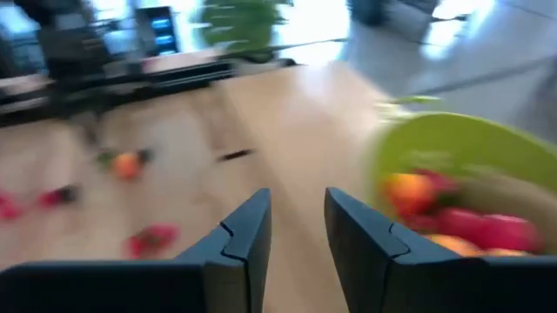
What's the camera's distance to the spot at pixel (218,208) in cm? Roughly is fine. Reply in plain English.
Roughly 40 centimeters from the viewpoint.
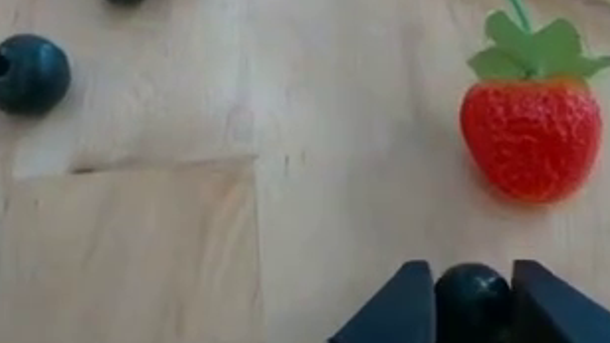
What's the camera's distance to the spot at pixel (82,328) in cm? Roughly is fine. Reply in plain English.
Roughly 11 centimeters from the viewpoint.
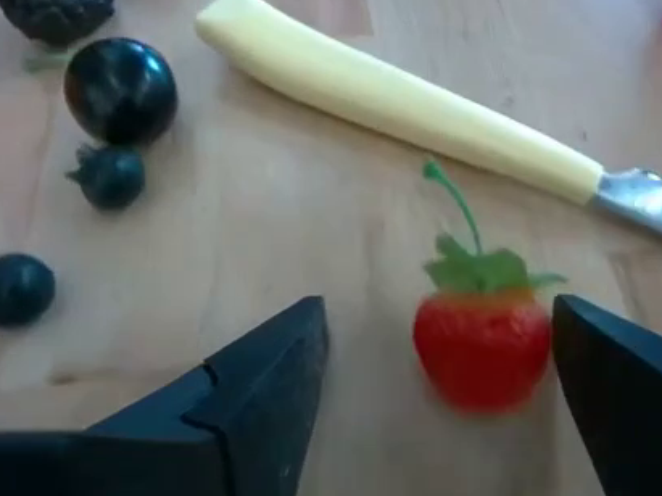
What's the camera's distance to the spot at pixel (334,454) in cm? Roughly is fine. Reply in plain English.
Roughly 10 centimeters from the viewpoint.
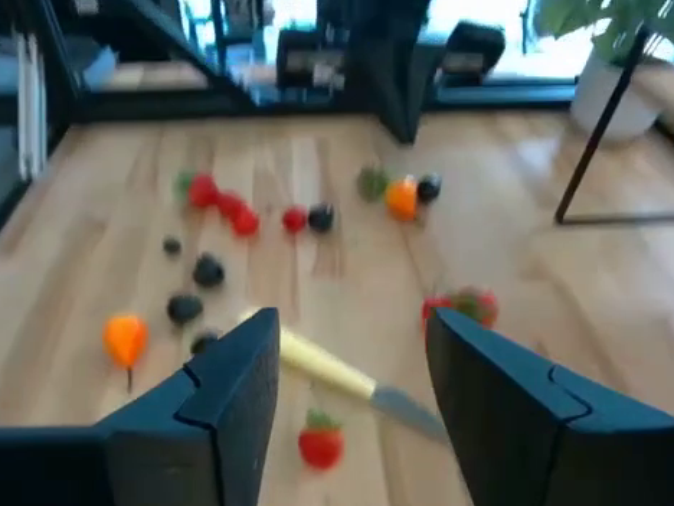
What's the camera's distance to the spot at pixel (26,225) in cm? Roughly is fine. Reply in plain English.
Roughly 42 centimeters from the viewpoint.
